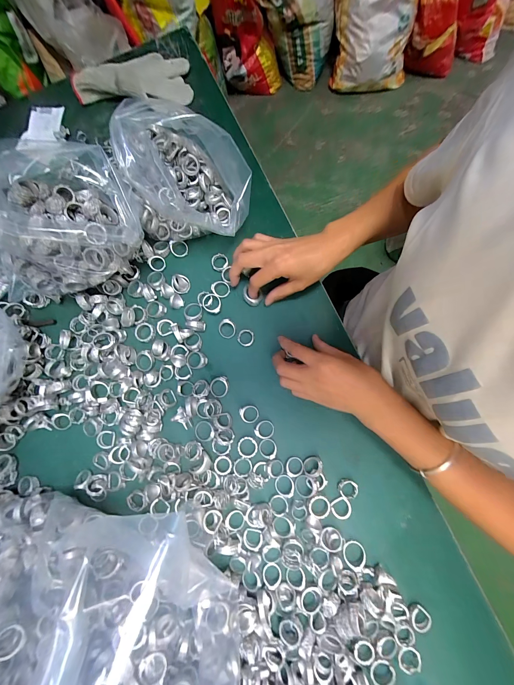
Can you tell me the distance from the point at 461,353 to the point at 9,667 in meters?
0.462

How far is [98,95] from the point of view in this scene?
444mm

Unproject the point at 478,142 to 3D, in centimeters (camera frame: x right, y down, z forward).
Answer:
(15.6, -14.1, 19.1)

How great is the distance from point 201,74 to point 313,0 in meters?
1.227

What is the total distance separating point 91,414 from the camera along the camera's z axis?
0.356 meters

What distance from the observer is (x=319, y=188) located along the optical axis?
1.285 meters

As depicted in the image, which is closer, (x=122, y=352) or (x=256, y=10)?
(x=122, y=352)

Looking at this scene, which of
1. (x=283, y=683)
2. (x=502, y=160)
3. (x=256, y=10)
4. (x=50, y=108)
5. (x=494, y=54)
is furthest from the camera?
(x=494, y=54)

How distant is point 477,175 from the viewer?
0.180m

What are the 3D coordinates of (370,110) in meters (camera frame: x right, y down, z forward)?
(0.551, -1.124, 1.305)

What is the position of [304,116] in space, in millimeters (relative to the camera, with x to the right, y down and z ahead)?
(235, -1110, 1323)

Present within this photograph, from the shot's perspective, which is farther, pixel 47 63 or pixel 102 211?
pixel 47 63

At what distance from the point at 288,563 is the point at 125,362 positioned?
0.321 m

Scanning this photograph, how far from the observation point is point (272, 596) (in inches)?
12.20

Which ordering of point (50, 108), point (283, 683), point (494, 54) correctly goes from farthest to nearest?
point (494, 54) → point (50, 108) → point (283, 683)

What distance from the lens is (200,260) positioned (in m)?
0.403

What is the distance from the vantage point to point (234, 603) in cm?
30.3

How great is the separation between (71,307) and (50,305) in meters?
0.031

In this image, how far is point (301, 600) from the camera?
0.306 meters

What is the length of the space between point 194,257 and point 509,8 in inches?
79.36

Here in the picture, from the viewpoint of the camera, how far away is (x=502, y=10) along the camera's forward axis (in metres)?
1.182

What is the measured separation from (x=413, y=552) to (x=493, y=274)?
0.331 meters
